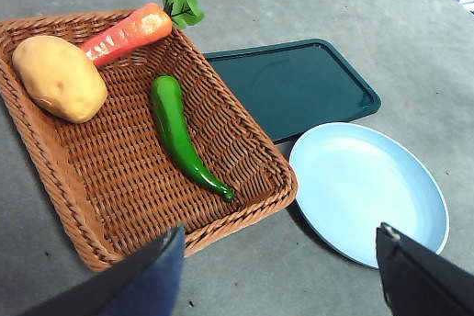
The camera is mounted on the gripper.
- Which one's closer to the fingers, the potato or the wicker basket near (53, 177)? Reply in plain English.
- The nearer one: the wicker basket.
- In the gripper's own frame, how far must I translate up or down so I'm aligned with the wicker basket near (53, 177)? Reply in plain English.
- The gripper's vertical error to the wicker basket near (53, 177), expressed in its own frame, is 5.4 centimeters down.
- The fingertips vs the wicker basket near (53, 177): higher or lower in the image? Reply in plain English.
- In the image, the fingertips appear lower than the wicker basket near (53, 177).
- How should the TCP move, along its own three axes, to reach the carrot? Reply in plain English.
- Move the gripper 16.1 centimeters left, 3.7 centimeters up and 33.6 centimeters forward.
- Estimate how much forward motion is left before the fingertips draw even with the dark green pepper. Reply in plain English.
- 27.9 centimeters.
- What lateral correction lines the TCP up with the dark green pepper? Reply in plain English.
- Approximately 10.0 centimeters left.
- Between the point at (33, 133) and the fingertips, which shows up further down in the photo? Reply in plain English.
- In the photo, the fingertips appear further down.
